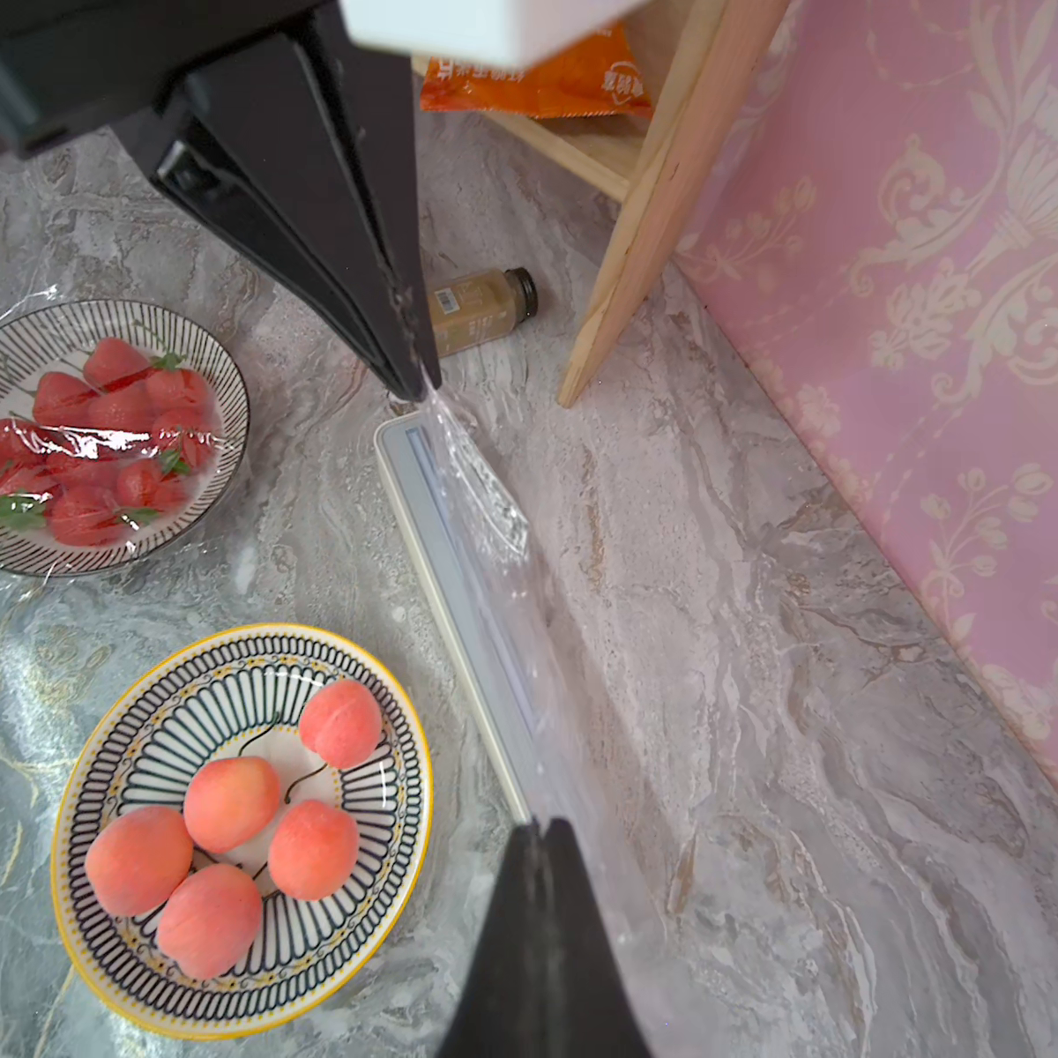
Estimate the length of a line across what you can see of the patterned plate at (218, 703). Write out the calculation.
Physical span ~ 20.6 cm
Opposite edges: (88, 740), (394, 923)
Span in pixels = sqrt((394 - 88)**2 + (923 - 740)**2) = 357 px
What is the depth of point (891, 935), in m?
0.422
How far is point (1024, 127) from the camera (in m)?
0.344
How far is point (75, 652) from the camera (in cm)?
39.3
